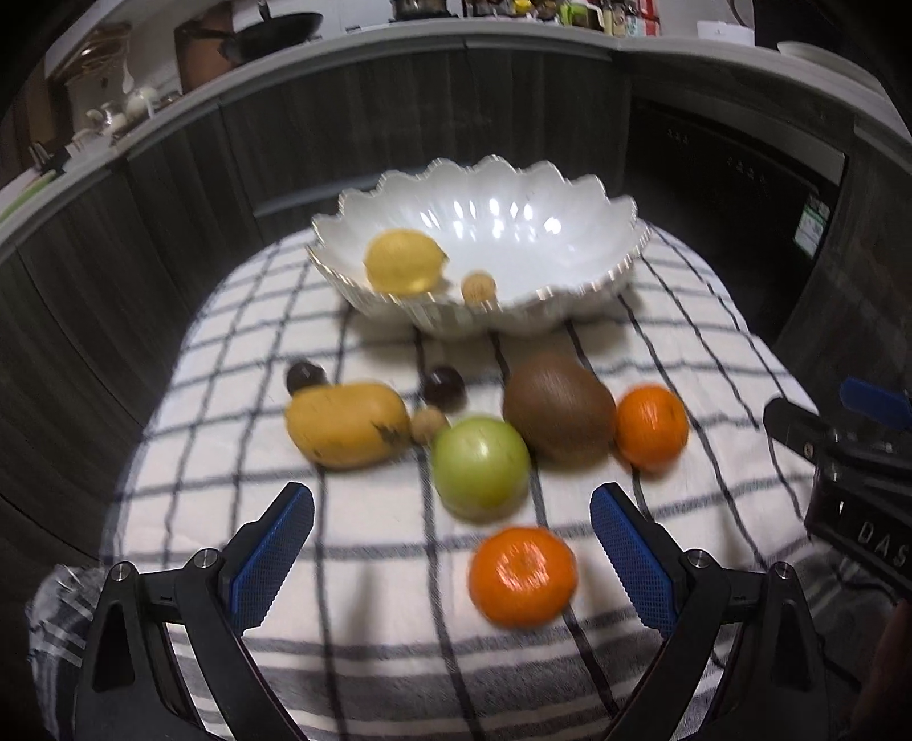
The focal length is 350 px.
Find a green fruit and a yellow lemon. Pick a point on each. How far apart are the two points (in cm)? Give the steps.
Green fruit: pixel (479, 459), depth: about 14.8 cm
Yellow lemon: pixel (403, 263), depth: about 25.1 cm
Gap across the image: about 13.3 cm
Depth gap = 25.1 - 14.8 = 10.3 cm
Straight-line distance = sqrt(gap across the image^2 + depth gap^2) = sqrt(13.3^2 + 10.3^2) = 16.8 cm
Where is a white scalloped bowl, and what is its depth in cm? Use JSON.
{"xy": [558, 248], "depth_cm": 32.1}
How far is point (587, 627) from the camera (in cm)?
12.6
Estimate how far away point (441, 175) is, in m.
0.355
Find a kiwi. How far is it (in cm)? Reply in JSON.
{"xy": [562, 410], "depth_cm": 16.0}
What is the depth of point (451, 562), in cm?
15.5
